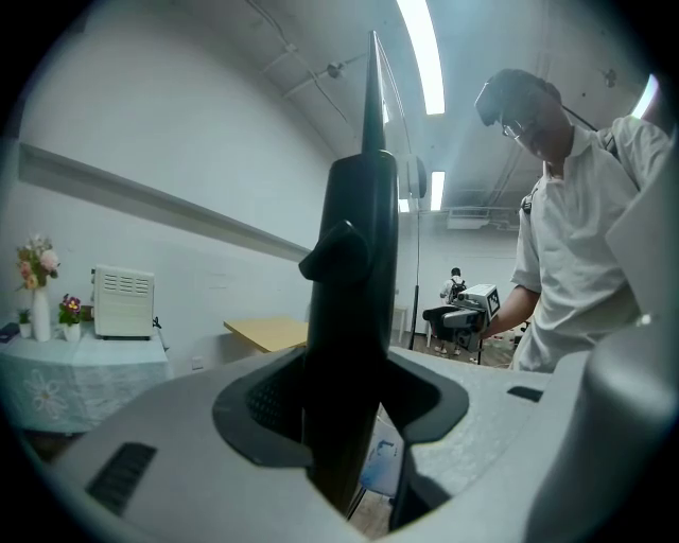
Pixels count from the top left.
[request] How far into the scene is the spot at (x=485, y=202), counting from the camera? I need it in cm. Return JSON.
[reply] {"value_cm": 316.7}
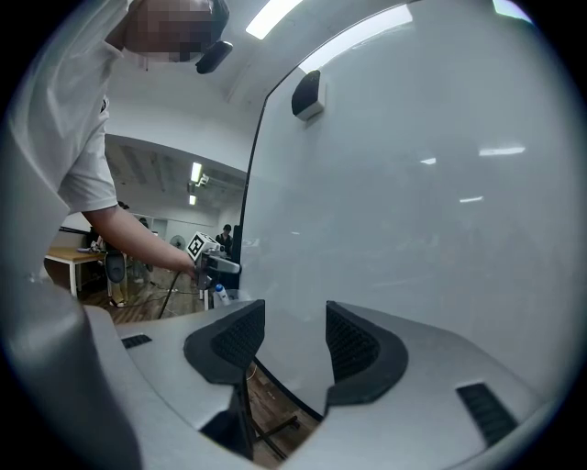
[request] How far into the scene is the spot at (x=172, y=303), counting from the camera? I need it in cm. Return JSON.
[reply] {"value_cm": 183.7}
